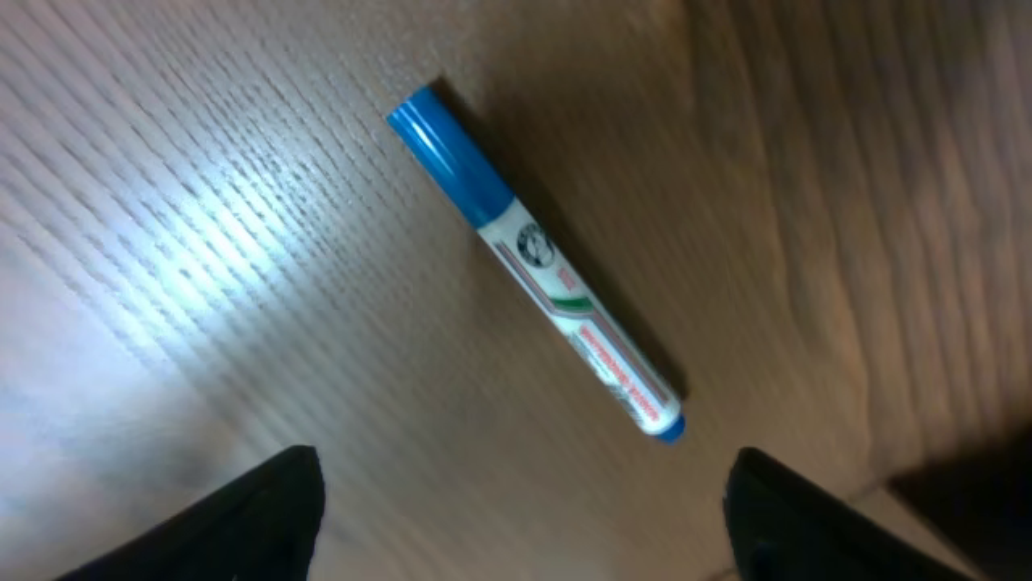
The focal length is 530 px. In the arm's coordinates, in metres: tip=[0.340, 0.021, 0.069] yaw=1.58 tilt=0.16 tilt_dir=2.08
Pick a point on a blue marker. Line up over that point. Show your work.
Blue marker: at (424, 123)
Going straight down, the gripper lands at: (481, 305)
Error right in the image ≈ -0.014 m
Error up in the image ≈ 0.057 m
Image right, in the arm's axes = (cos(yaw), sin(yaw)) = (cos(1.58), sin(1.58)) = (-0.009, 1.000)
Image up, in the arm's axes = (-sin(yaw), cos(yaw)) = (-1.000, -0.009)
Move = error right × image right + error up × image up = -0.014 × (-0.009, 1.000) + 0.057 × (-1.000, -0.009) = (-0.057, -0.015) m
Goal = tip + move = (0.340, 0.021) + (-0.057, -0.015) = (0.283, 0.006) m
Distance to move = √((-0.057)² + (-0.015)²) = 0.059 m
Lined up before the move (within 0.02 m)? 0.059 ≥ 0.02, so no
